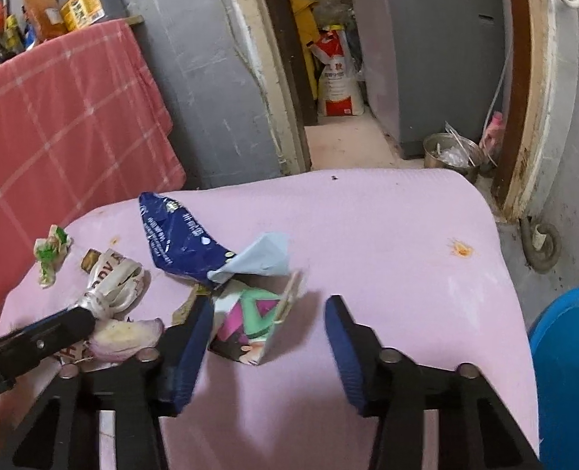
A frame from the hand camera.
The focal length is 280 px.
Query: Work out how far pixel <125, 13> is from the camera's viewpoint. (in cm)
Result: The camera sees pixel <125, 13> at a depth of 37.4cm.
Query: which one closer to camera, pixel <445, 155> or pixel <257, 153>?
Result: Of pixel <445, 155> and pixel <257, 153>, the camera is closer to pixel <257, 153>.
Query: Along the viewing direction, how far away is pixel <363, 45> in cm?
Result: The distance between the lens and pixel <363, 45> is 103.0cm.
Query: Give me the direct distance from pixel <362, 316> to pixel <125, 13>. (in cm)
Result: The vector from pixel <362, 316> to pixel <125, 13> has a length of 68.5cm.
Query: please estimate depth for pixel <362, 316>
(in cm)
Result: The distance between the lens and pixel <362, 316> is 12.4cm.
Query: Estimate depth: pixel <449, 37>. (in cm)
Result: The camera sees pixel <449, 37> at a depth of 64.3cm.
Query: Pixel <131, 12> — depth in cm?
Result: The distance between the lens and pixel <131, 12> is 38.6cm.
